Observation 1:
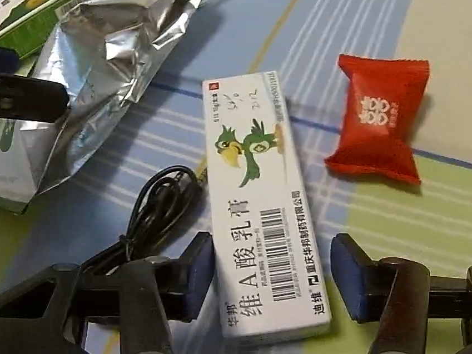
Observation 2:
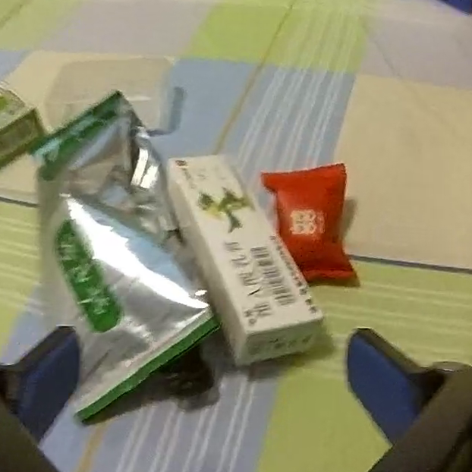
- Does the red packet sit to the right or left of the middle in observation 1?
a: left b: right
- b
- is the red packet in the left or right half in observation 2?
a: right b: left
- a
